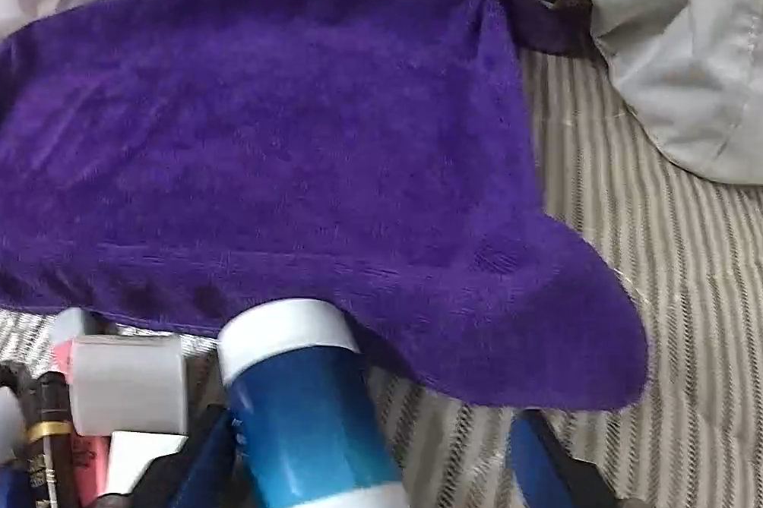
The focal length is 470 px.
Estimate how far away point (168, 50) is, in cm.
23.7
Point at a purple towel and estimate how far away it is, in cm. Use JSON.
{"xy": [172, 158], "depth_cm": 18.4}
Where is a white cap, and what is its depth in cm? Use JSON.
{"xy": [261, 332], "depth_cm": 10.8}
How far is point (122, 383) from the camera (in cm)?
10.8
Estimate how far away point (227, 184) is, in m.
0.174
